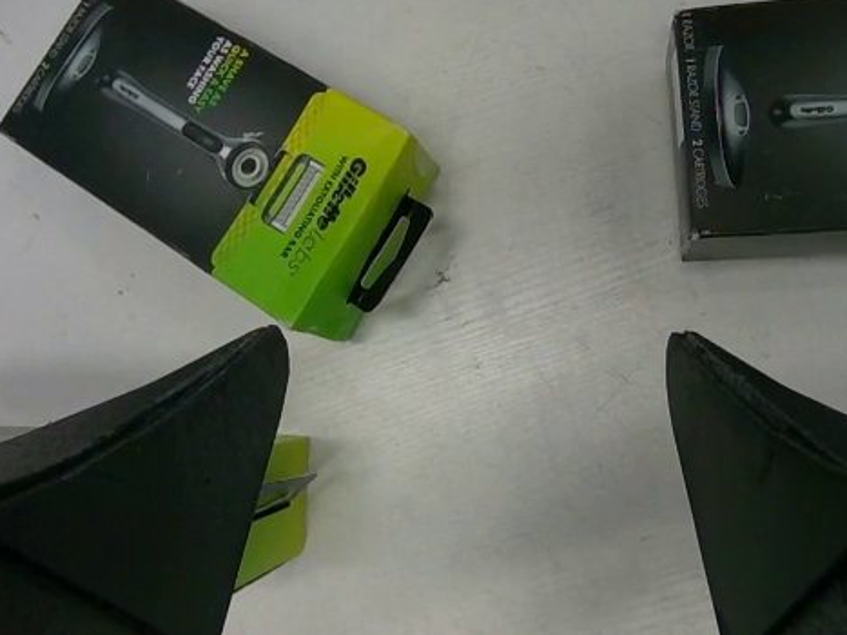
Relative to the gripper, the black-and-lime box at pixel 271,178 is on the left.
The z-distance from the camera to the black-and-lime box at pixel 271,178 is 31 cm.
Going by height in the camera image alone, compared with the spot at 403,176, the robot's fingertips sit lower.
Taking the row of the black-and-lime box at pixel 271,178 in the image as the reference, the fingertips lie below it.
